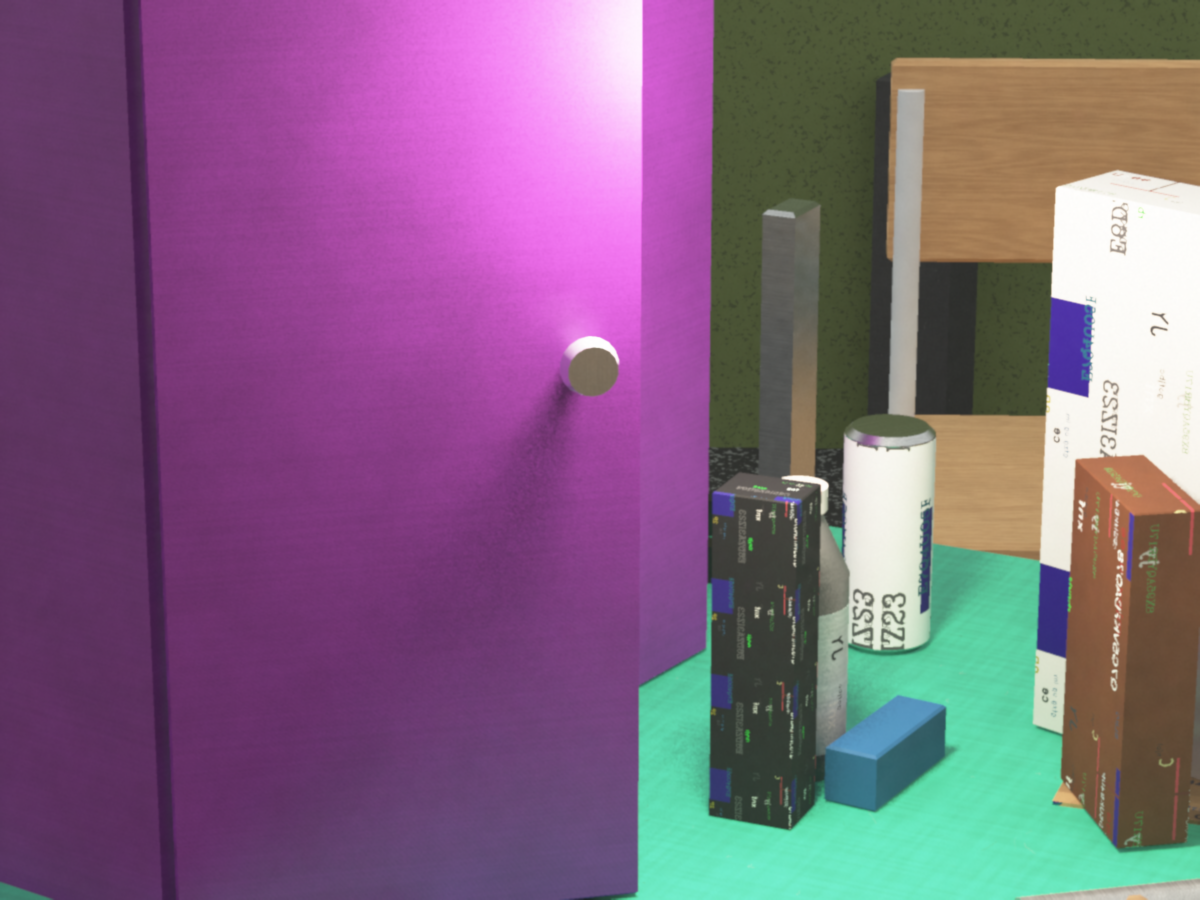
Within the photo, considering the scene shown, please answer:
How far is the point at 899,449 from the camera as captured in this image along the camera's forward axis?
1.925 metres

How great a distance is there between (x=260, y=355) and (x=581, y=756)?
26.0 cm

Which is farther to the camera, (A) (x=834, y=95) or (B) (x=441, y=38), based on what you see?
(A) (x=834, y=95)

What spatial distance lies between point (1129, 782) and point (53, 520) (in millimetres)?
553

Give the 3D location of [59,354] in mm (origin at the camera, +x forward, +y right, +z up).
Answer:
(1557, -250, 44)

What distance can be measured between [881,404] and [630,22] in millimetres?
3424

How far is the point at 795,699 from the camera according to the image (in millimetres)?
1714

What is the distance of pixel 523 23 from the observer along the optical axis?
4.962 ft

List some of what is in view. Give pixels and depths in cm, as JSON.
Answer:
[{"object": "can", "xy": [888, 531], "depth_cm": 194.0}]

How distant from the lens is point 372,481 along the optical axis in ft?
5.126

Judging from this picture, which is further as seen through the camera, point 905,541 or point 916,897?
point 905,541

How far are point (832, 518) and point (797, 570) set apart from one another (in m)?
3.023

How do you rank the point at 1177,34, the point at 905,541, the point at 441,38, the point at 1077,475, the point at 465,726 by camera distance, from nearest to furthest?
1. the point at 441,38
2. the point at 465,726
3. the point at 1077,475
4. the point at 905,541
5. the point at 1177,34

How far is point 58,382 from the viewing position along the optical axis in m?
1.562

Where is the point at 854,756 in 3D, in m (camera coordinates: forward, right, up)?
(1.752, 0.133, -0.160)

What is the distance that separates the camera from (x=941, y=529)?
10.751ft

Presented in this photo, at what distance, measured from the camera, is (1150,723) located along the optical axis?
168.9 centimetres

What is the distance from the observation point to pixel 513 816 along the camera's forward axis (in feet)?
5.351
